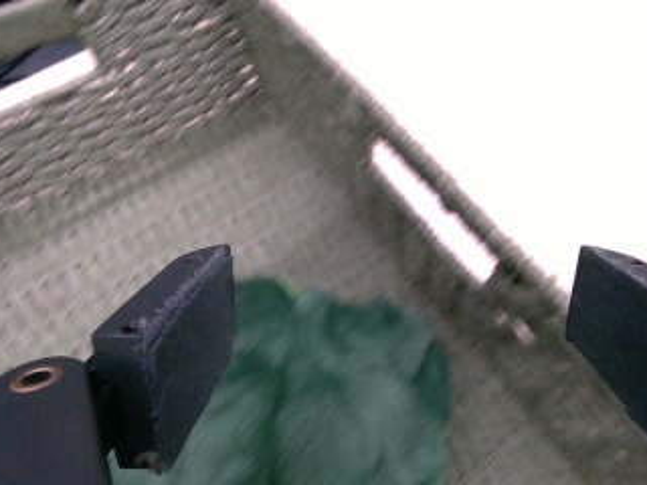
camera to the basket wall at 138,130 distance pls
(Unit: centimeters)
About 31.0 centimeters.

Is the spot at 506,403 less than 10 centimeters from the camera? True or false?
False.

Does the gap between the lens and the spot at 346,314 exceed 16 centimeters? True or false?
True.

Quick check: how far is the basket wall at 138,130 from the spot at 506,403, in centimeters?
My estimate is 28.8 centimeters.

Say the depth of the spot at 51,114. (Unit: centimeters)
It's roughly 27.5 centimeters from the lens.

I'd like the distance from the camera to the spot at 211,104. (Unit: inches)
Roughly 12.6 inches from the viewpoint.

